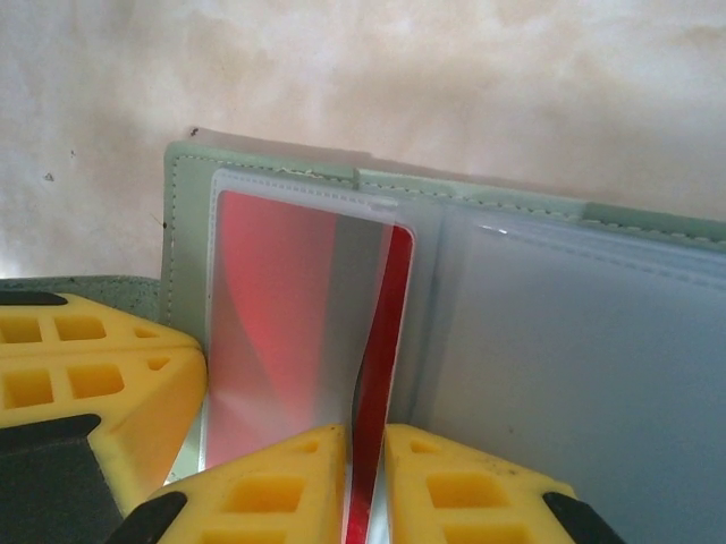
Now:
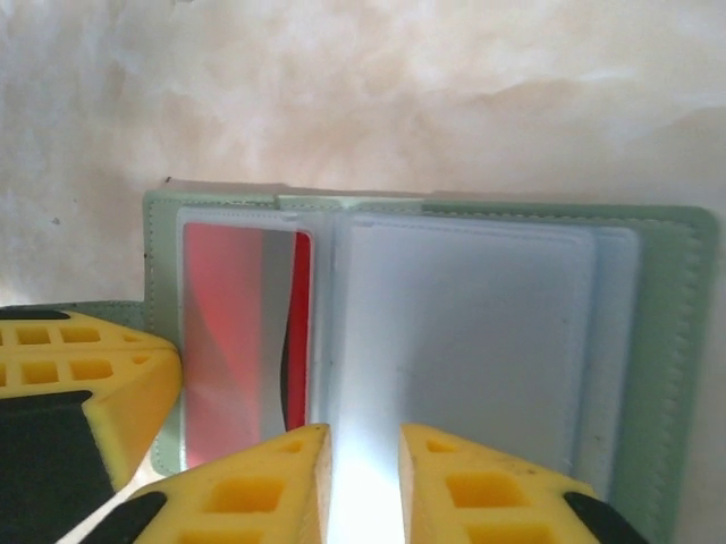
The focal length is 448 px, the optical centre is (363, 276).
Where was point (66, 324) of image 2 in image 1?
[62, 312]
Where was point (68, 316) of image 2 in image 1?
[65, 301]
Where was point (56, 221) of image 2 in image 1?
[49, 177]
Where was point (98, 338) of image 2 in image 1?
[103, 332]
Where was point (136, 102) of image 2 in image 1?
[152, 27]
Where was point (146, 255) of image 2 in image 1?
[166, 225]
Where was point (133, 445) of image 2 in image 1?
[154, 479]
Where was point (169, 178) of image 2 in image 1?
[197, 129]
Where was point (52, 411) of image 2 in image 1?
[49, 453]
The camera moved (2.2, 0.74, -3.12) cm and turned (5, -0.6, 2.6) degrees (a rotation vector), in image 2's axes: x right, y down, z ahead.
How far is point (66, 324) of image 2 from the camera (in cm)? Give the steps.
In image 1: (62, 312)
Lens distortion: small
Without the rotation = (62, 312) rotated by (-5, 0.6, -2.6) degrees = (68, 365)
Disparity in y = 365 - 324 = 41 px
Pixels from centre = 365 - 276 = 89 px
Depth = (focal length × move down - pixels from centre × move ahead) / disparity = (448 × 0.74 - 89 × (-3.12)) / 41 = (331.52 - (-277.68)) / 41 = 609.2 / 41 = 14.9 cm
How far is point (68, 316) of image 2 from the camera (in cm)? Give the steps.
In image 1: (65, 301)
Lens distortion: small
Without the rotation = (65, 301) rotated by (-5, 0.6, -2.6) degrees = (71, 354)
Disparity in y = 354 - 316 = 38 px
Pixels from centre = 354 - 276 = 78 px
Depth = (focal length × move down - pixels from centre × move ahead) / disparity = (448 × 0.74 - 78 × (-3.12)) / 38 = (331.52 - (-243.36)) / 38 = 574.88 / 38 = 15.1 cm
